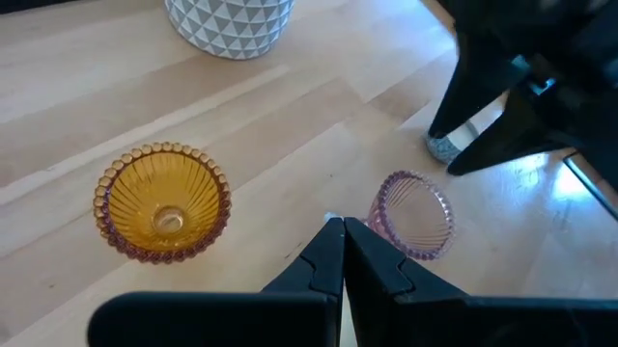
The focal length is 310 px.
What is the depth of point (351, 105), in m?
0.375
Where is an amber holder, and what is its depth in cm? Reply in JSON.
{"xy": [162, 201], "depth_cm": 21.1}
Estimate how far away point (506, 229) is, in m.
0.388
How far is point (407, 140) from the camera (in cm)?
38.7
